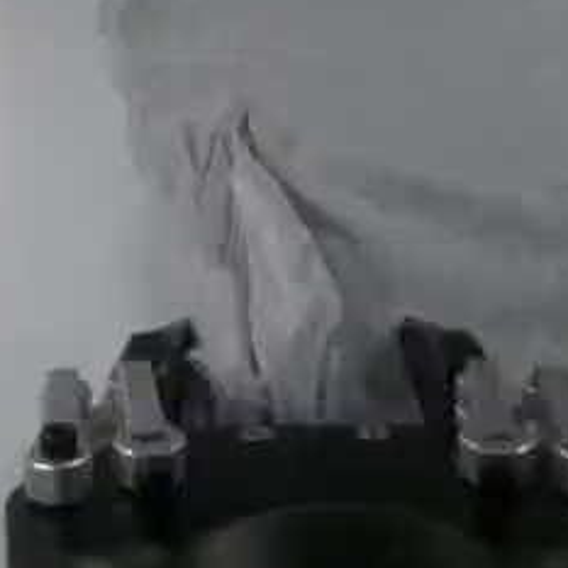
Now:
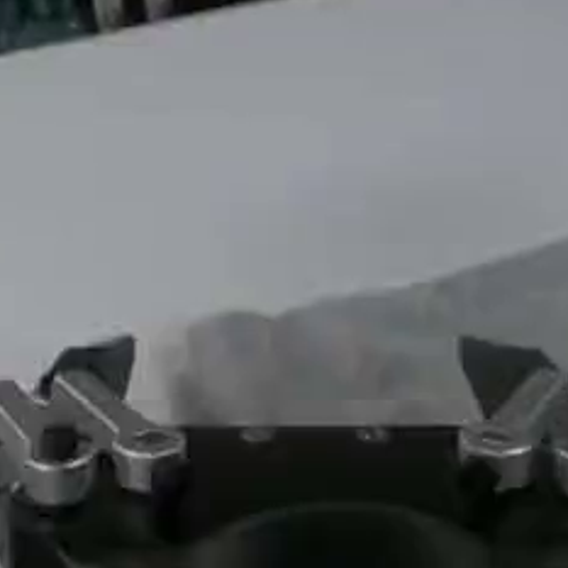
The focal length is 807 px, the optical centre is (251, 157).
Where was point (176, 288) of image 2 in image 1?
[49, 67]
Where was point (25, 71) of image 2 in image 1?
out of view
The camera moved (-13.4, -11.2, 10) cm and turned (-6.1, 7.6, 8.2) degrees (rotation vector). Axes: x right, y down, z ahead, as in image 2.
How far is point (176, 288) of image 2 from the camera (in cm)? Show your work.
Match in image 1: (49, 67)
Lens distortion: small
Without the rotation = (49, 67) rotated by (6.1, -7.6, -8.2) degrees = (-92, 13)
Shift in y = 13 − 288 = -275 px
Pixels from centre = 13 − 157 = -144 px
Depth = (focal length × move down − pixels from centre × move ahead) ÷ shift = (807 × (-11.2) − (-144) × 10) ÷ (-275) = (-9038.4 − (-1440)) ÷ (-275) = -7598.4 ÷ (-275) = 27.6 cm
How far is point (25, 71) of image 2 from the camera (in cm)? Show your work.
Match in image 1: out of view, so can't triangulate
Depth ≈ 39.0 cm
